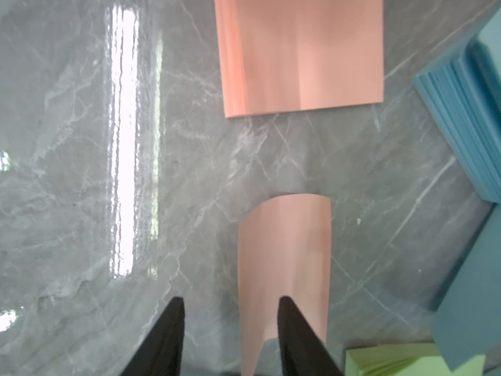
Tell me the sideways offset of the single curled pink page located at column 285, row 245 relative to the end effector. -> Around 2.8cm to the right.
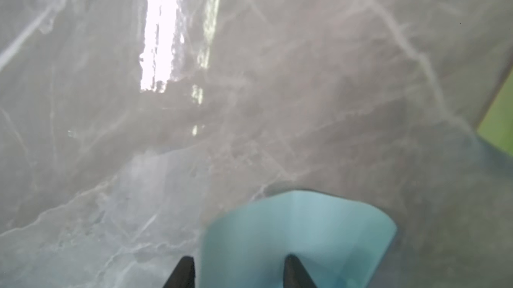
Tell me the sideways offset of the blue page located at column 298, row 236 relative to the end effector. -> Around 2.1cm to the right.
